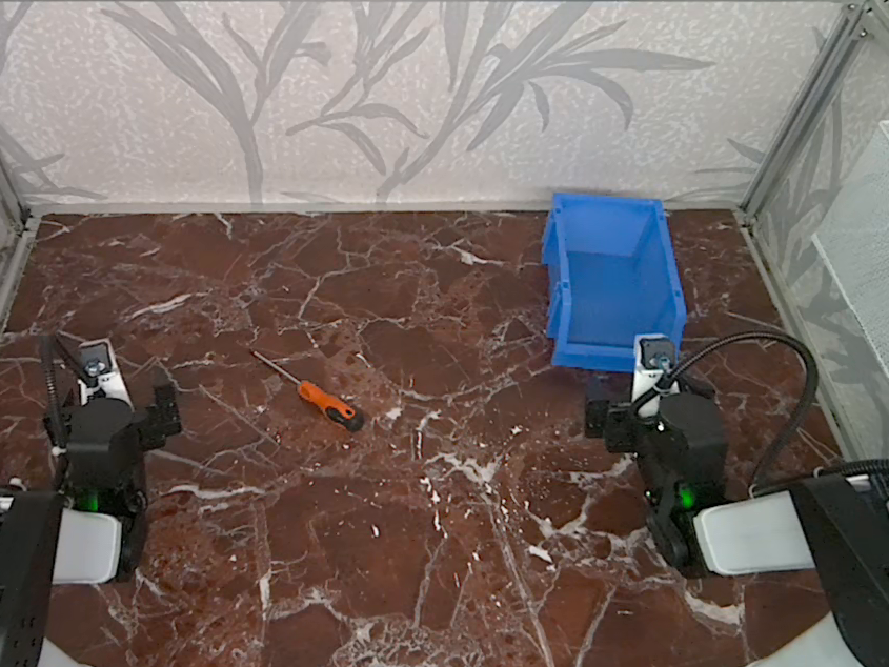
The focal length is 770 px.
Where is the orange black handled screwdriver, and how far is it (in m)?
(332, 407), 0.979 m
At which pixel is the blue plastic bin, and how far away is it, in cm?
(610, 274), 114.8 cm
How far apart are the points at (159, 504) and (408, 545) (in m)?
0.300
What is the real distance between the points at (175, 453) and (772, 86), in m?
0.976
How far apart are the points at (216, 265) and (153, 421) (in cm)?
36.3
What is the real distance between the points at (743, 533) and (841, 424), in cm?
53.8
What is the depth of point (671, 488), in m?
0.734
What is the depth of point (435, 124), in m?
1.163
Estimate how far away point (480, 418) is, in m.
1.001
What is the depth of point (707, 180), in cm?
125.0
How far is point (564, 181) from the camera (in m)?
1.251
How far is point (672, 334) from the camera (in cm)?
98.4
